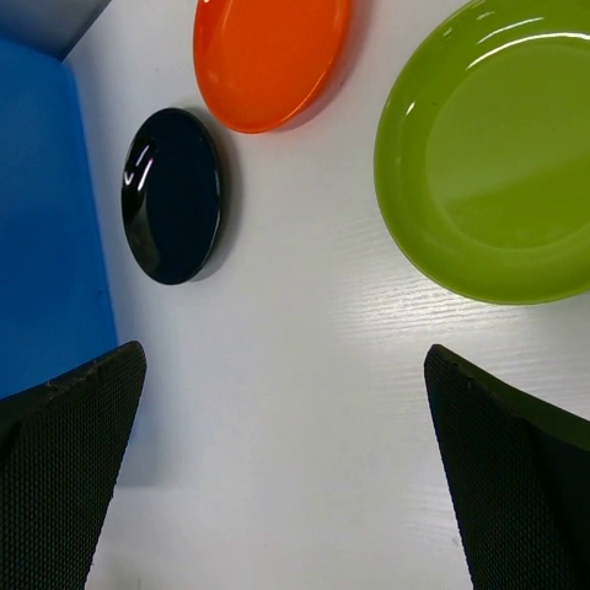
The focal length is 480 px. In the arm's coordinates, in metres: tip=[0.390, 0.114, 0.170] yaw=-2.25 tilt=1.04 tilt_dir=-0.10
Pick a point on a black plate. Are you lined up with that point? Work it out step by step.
Black plate: at (172, 181)
Spot straight below the gripper: (484, 314)
Offset right in the image ≈ -0.270 m
Offset up in the image ≈ 0.097 m
Image right, in the arm's axes = (cos(yaw), sin(yaw)) = (cos(-2.25), sin(-2.25)) = (-0.628, -0.778)
Image up, in the arm's axes = (-sin(yaw), cos(yaw)) = (0.778, -0.628)
Move = offset right * image right + offset up * image up = -0.270 * (-0.628, -0.778) + 0.097 * (0.778, -0.628) = (0.245, 0.149) m
Target = tip + move = (0.390, 0.114) + (0.245, 0.149) = (0.635, 0.263) m
Distance to move = sqrt(0.245^2 + 0.149^2) = 0.287 m
Lined up (within 0.02 m)? 0.287 >= 0.02, so no
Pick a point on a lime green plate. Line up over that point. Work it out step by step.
Lime green plate: at (530, 162)
Spot straight below the gripper: (484, 314)
Offset right in the image ≈ 0.023 m
Offset up in the image ≈ 0.076 m
Image right, in the arm's axes = (cos(yaw), sin(yaw)) = (cos(-2.25), sin(-2.25)) = (-0.628, -0.778)
Image up, in the arm's axes = (-sin(yaw), cos(yaw)) = (0.778, -0.628)
Move = offset right * image right + offset up * image up = 0.023 * (-0.628, -0.778) + 0.076 * (0.778, -0.628) = (0.045, -0.066) m
Target = tip + move = (0.390, 0.114) + (0.045, -0.066) = (0.435, 0.048) m
Distance to move = sqrt(0.045^2 + (-0.066)^2) = 0.080 m
Already lined up (within 0.02 m)? 0.080 >= 0.02, so no
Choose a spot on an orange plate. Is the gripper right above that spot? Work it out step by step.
Orange plate: at (264, 54)
Spot straight below the gripper: (484, 314)
Offset right in the image ≈ -0.156 m
Offset up in the image ≈ 0.175 m
Image right, in the arm's axes = (cos(yaw), sin(yaw)) = (cos(-2.25), sin(-2.25)) = (-0.628, -0.778)
Image up, in the arm's axes = (-sin(yaw), cos(yaw)) = (0.778, -0.628)
Move = offset right * image right + offset up * image up = -0.156 * (-0.628, -0.778) + 0.175 * (0.778, -0.628) = (0.234, 0.011) m
Target = tip + move = (0.390, 0.114) + (0.234, 0.011) = (0.624, 0.125) m
Distance to move = sqrt(0.234^2 + 0.011^2) = 0.234 m
Lined up (within 0.02 m)? 0.234 >= 0.02, so no
